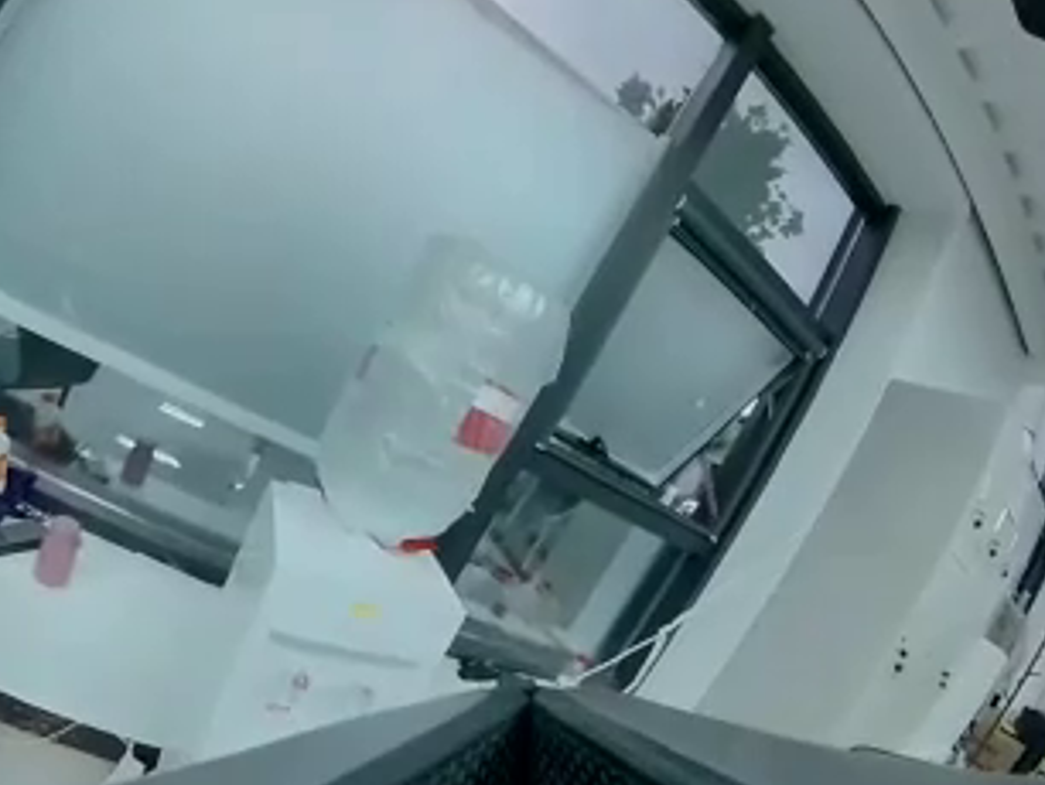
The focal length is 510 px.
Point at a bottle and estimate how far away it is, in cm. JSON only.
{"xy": [435, 401], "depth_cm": 67.0}
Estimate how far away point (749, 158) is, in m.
1.542
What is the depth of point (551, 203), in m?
1.277
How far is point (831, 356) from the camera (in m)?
1.744
